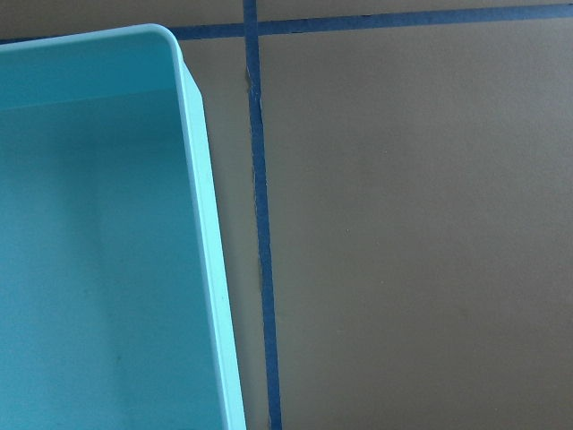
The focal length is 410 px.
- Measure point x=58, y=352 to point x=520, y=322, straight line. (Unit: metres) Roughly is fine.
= 0.38
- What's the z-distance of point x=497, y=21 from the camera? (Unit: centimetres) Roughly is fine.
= 32
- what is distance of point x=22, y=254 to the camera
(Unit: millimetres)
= 335
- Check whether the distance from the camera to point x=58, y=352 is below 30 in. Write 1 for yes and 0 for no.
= 1
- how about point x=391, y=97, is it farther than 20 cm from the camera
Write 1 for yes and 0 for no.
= 1
